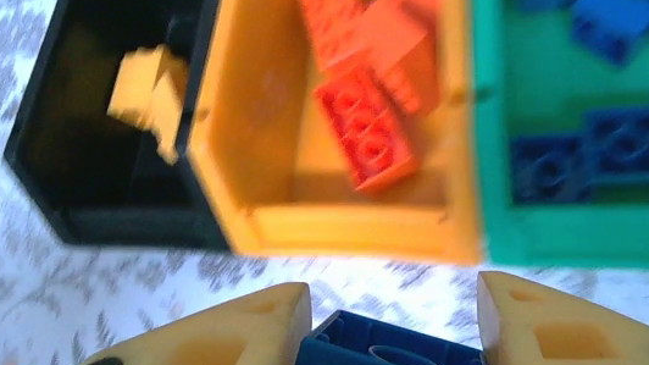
Question: If a slot were just wide enough for the orange brick located at (372,139) to pass through, could the orange bin located at (270,166) pass through it too? Format: JSON
Answer: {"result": "no"}

Question: Which should you avoid if you want the larger object, the orange bin located at (270,166) or the orange brick located at (372,139)? Format: JSON
Answer: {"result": "the orange brick"}

